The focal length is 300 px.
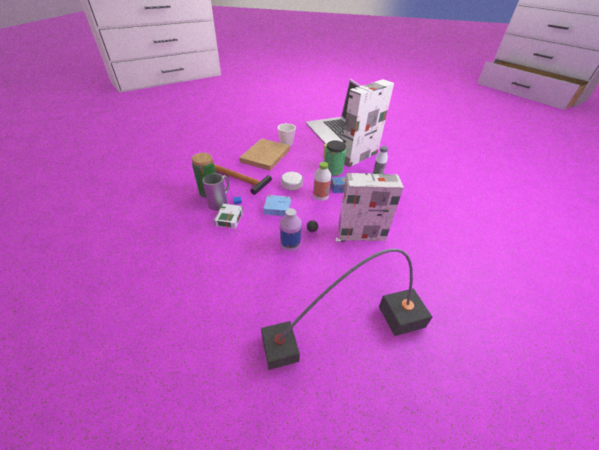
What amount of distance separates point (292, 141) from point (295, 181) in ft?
1.155

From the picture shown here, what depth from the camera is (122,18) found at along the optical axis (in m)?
1.644

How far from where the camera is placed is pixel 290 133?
53.29 inches

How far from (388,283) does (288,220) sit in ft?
1.104

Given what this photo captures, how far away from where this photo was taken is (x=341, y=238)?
37.55 inches

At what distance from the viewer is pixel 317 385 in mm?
637

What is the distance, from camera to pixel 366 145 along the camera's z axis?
50.51 inches

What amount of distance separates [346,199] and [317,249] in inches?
7.20

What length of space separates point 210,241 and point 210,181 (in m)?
0.227

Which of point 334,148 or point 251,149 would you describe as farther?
point 251,149

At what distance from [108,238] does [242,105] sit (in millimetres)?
1141

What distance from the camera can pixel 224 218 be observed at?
3.215 feet

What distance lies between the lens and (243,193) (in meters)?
1.128

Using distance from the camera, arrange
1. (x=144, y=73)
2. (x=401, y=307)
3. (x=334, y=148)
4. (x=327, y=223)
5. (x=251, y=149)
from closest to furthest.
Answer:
(x=401, y=307)
(x=327, y=223)
(x=334, y=148)
(x=251, y=149)
(x=144, y=73)

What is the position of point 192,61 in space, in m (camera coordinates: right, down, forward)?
(-0.711, -1.086, 1.979)

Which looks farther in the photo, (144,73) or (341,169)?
(144,73)

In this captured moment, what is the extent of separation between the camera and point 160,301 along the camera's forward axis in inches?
30.57

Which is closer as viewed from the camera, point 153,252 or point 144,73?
point 153,252

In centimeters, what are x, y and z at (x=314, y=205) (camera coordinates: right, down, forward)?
(5.6, -7.0, 108.5)

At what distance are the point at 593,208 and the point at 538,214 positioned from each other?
9.48 inches

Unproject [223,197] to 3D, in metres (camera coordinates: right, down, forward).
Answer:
(-0.264, -0.095, 1.030)

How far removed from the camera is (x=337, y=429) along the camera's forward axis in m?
0.581

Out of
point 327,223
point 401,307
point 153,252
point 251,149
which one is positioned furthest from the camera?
point 251,149
